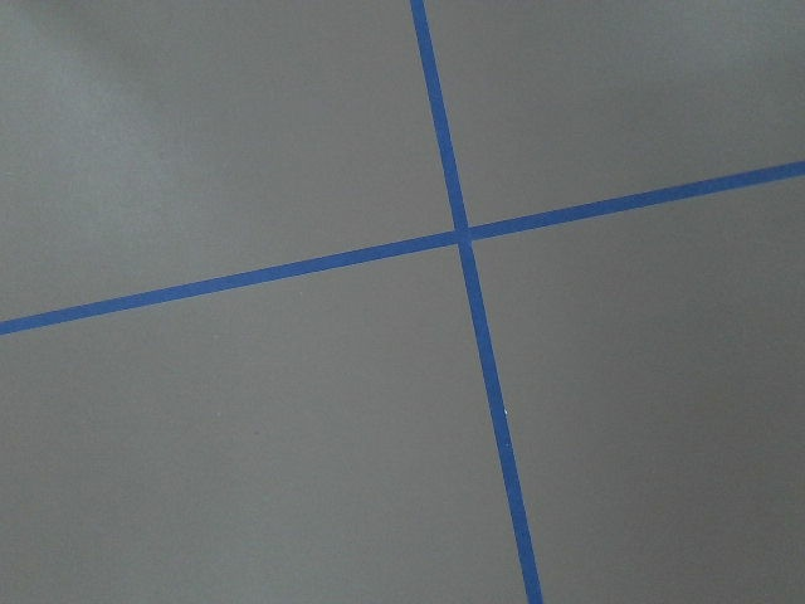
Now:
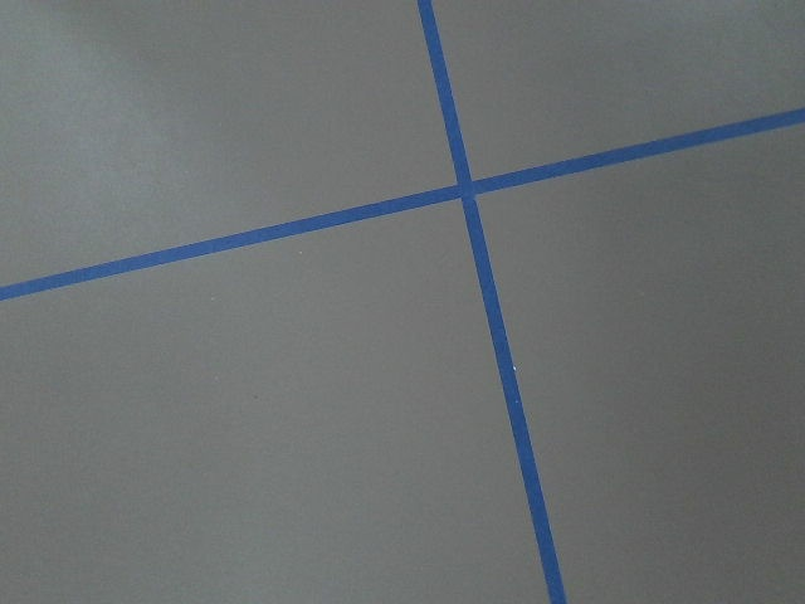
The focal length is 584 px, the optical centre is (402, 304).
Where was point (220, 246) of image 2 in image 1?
[223, 285]
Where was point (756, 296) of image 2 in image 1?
[745, 349]
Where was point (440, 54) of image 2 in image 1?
[441, 101]
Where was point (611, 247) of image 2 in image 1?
[604, 296]
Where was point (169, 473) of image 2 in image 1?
[170, 505]
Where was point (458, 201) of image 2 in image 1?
[454, 247]
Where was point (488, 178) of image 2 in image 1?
[485, 224]
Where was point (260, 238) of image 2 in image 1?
[262, 278]
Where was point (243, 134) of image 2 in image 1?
[247, 175]
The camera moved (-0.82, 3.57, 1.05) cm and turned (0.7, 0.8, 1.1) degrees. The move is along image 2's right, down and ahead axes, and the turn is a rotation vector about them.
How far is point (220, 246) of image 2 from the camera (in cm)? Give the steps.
In image 1: (223, 285)
Lens distortion: small
Without the rotation = (223, 285) rotated by (-0.7, -0.8, -1.1) degrees = (214, 296)
Parallax in y = 296 − 246 = 50 px
Pixels from centre = 296 − 304 = -8 px
Depth = (focal length × move down − pixels from centre × move ahead) ÷ parallax = (584 × 3.57 − (-8) × 1.05) ÷ 50 = (2084.88 − (-8.4)) ÷ 50 = 2093.28 ÷ 50 = 41.9 cm
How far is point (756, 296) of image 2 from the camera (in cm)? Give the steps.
In image 1: (745, 349)
Lens distortion: small
Without the rotation = (745, 349) rotated by (-0.7, -0.8, -1.1) degrees = (735, 349)
Parallax in y = 349 − 296 = 53 px
Pixels from centre = 349 − 304 = 45 px
Depth = (focal length × move down − pixels from centre × move ahead) ÷ parallax = (584 × 3.57 − 45 × 1.05) ÷ 53 = (2084.88 − 47.25) ÷ 53 = 2037.63 ÷ 53 = 38.4 cm
